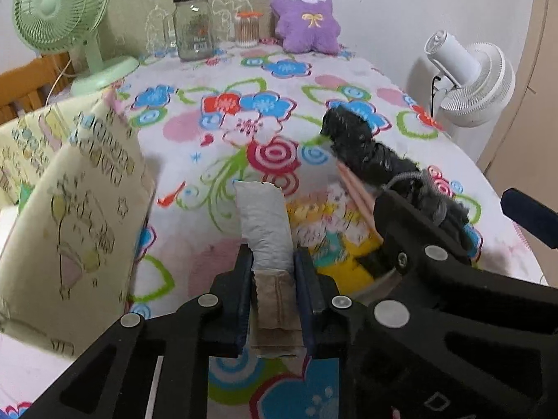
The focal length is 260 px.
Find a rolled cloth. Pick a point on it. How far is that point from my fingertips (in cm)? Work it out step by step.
Where the fingertips would meet: at (270, 253), depth: about 13.1 cm
Rolled cloth: at (264, 224), depth: about 11.2 cm
Forward = object depth - fingertip depth = 11.2 - 13.1 = -1.9 cm
Right of the fingertips: about -0.3 cm
Down from the fingertips: about -1.8 cm
Distance = sqrt(forward^2 + right^2 + down^2) = sqrt((-1.9)^2 + (-0.3)^2 + (-1.8)^2) = 2.6 cm
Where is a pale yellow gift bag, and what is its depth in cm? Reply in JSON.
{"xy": [61, 211], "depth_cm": 8.3}
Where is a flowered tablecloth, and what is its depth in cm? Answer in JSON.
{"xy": [227, 74], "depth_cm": 37.7}
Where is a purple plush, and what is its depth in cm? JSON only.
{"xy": [305, 17], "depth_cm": 42.0}
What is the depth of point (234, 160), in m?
0.229
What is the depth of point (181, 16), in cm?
37.5
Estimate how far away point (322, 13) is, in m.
0.424
